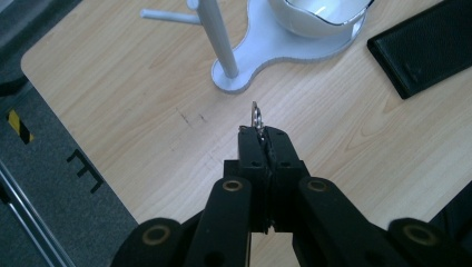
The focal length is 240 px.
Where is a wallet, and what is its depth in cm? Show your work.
Position in the image: (420, 50)
Opposite edges: (415, 16), (447, 77)
Size in pixels = √((447 - 415)² + (77 - 16)²) = 69 px
Physical size ≈ 9.0 cm
Distance = focal length × physical size / size in pixels = 240 × 9.0 / 69 = 31.3 cm
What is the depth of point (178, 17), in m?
0.208
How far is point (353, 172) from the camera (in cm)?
31.3
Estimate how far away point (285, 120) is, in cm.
33.3
